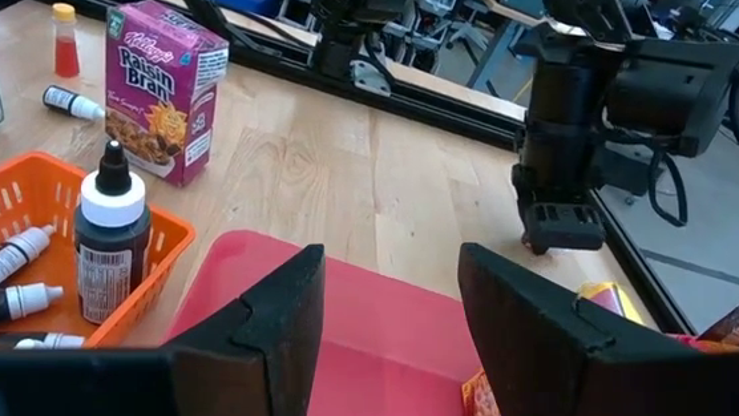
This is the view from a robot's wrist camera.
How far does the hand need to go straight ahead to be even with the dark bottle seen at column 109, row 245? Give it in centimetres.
8.5 centimetres
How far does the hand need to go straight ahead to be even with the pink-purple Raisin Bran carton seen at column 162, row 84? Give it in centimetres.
20.3 centimetres
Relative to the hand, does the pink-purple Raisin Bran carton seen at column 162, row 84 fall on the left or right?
Left
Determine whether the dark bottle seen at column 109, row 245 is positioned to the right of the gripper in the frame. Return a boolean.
False
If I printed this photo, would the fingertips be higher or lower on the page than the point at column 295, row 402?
Higher
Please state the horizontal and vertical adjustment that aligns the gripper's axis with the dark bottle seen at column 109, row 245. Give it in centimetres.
Left 12.6 centimetres and down 4.2 centimetres
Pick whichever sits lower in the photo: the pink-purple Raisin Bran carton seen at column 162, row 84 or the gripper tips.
The gripper tips
